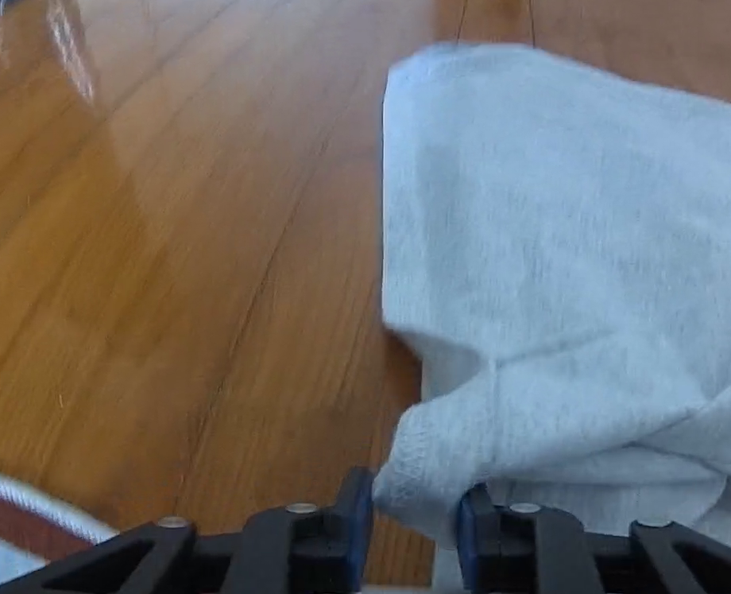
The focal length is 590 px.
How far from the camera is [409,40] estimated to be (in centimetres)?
53.1

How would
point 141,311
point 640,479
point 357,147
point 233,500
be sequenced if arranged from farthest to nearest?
1. point 357,147
2. point 141,311
3. point 233,500
4. point 640,479

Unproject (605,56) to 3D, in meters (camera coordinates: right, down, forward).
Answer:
(0.225, -0.237, 0.507)

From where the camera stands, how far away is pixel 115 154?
425mm

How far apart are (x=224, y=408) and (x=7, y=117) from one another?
0.461m

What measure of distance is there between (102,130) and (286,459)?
0.355m

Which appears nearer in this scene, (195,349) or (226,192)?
(195,349)

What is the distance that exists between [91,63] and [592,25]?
0.542m

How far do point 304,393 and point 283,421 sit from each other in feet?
0.056

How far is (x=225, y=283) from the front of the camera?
315mm

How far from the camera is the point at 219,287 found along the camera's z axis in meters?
0.312

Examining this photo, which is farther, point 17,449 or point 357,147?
point 357,147

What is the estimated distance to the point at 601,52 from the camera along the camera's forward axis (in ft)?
1.697

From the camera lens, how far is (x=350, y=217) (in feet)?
1.136

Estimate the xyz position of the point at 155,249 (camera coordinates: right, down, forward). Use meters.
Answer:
(-0.125, -0.030, 0.340)

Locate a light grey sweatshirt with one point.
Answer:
[639,266]

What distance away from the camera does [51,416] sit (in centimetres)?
26.1

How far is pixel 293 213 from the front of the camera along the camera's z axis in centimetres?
35.2

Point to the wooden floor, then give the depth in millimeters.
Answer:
(122, 211), 371 millimeters
